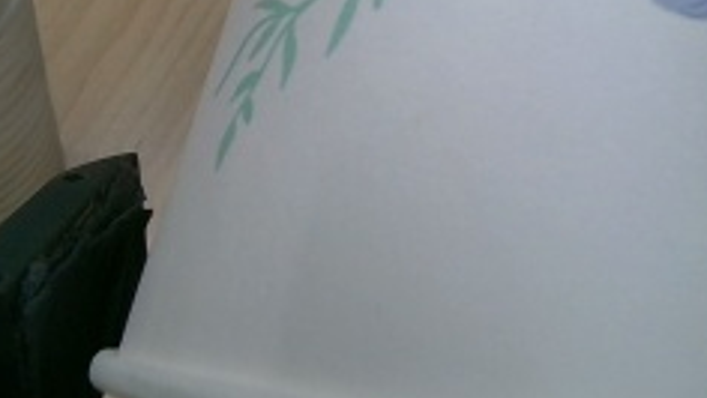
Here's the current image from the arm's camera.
**Question:** Tell me the distance from the viewpoint to the point at (340, 396). Answer in cm. Format: JSON
**Answer:** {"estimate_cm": 5.6}

**Question:** Depth order question: does the point at (208, 363) come after the point at (64, 43) going away from the camera? Format: JSON
**Answer:** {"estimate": false}

**Question:** is the point at (1, 201) behind the point at (567, 210) depth-wise
Format: JSON
**Answer:** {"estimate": true}

**Question:** Check which of the point at (172, 10) and the point at (37, 264) is farther from the camera. Format: JSON
**Answer:** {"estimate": "point at (172, 10)"}

